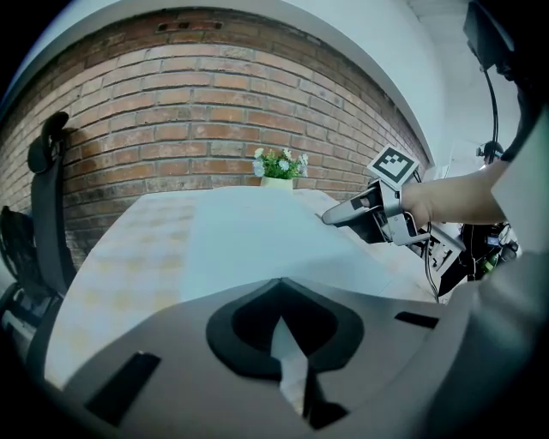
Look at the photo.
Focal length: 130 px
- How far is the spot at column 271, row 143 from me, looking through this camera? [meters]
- Approximately 0.45 meters
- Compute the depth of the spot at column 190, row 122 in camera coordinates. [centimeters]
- Approximately 31 centimeters
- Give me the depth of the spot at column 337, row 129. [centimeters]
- Approximately 51 centimeters
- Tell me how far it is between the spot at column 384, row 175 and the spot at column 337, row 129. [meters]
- Approximately 0.52 meters
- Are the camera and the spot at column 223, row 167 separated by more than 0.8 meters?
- No
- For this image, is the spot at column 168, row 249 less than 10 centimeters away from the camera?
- No
